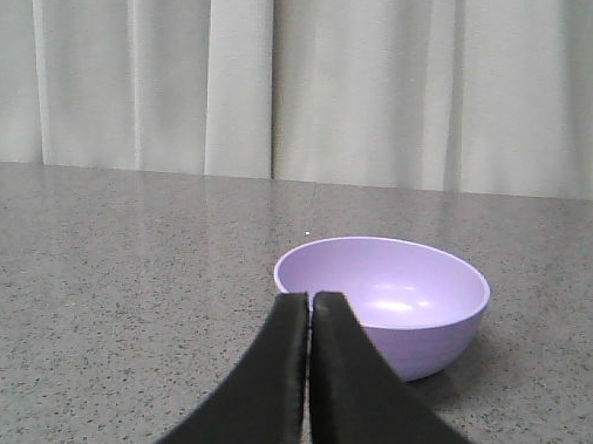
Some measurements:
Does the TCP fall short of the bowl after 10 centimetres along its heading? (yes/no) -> yes
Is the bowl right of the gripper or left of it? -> right
